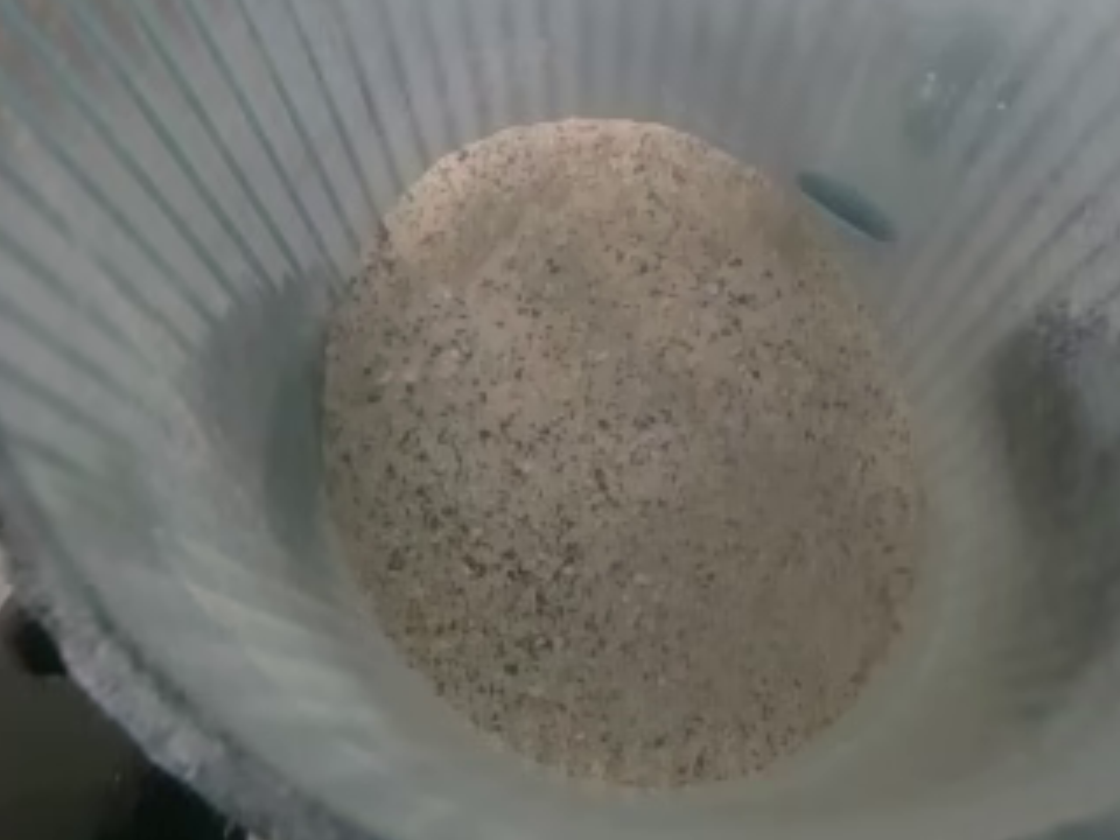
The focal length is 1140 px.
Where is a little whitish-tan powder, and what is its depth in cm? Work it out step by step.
Position in the image: (621, 439)
Edge pixels: (361, 584), (871, 329)
Size in the image = √((871 - 361)² + (584 - 329)²) = 570 px
Real size ≈ 8.0 cm
Depth = focal length × real size / size in the image = 1140 × 8.0 / 570 = 16.0 cm
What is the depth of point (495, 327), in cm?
16.5
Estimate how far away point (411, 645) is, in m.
0.149
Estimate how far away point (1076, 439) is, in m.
0.129
